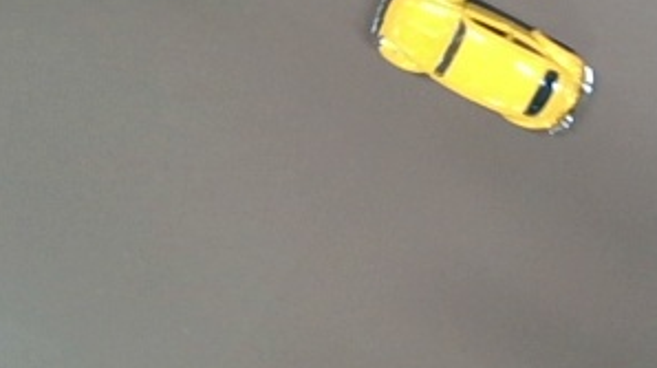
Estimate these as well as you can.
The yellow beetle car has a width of 0.045 meters.
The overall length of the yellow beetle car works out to 0.112 meters.
